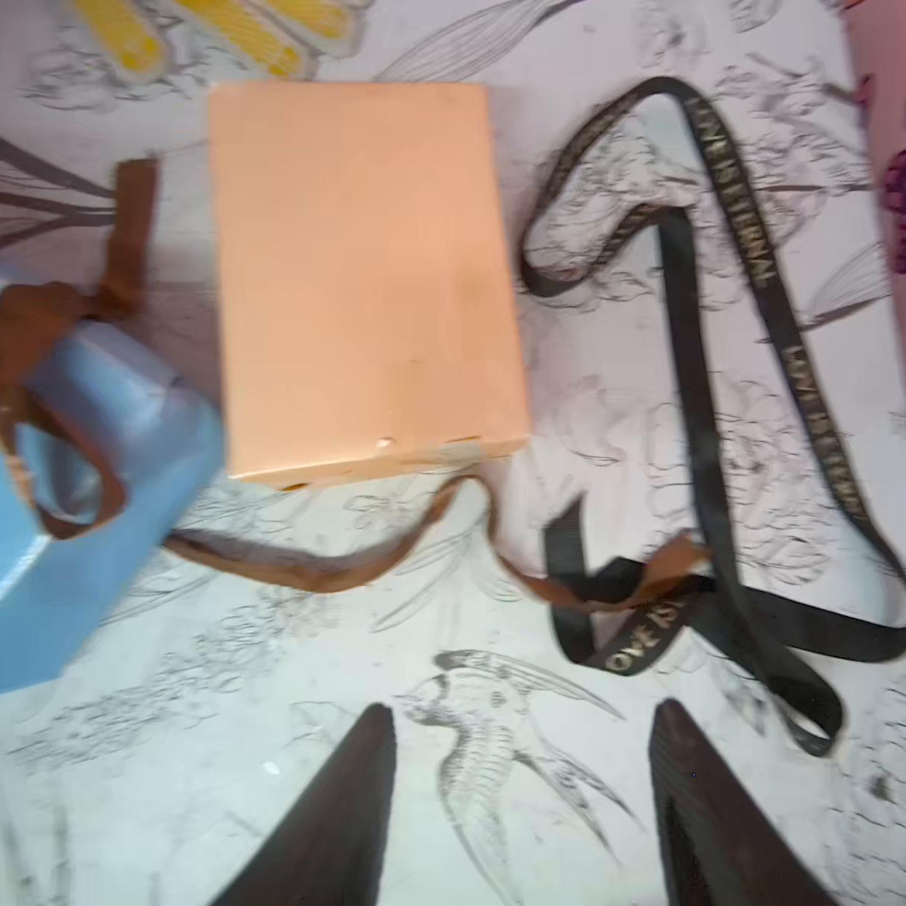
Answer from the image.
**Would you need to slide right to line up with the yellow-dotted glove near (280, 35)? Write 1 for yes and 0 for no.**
0

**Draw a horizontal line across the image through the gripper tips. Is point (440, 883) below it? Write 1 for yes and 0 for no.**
1

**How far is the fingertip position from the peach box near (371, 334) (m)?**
~0.173 metres

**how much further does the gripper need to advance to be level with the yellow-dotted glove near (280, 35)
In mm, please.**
~297 millimetres

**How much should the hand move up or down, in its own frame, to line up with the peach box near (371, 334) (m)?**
up by 0.028 metres

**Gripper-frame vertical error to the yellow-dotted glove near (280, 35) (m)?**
up by 0.153 metres

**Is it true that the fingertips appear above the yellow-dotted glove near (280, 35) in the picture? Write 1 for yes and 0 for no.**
0

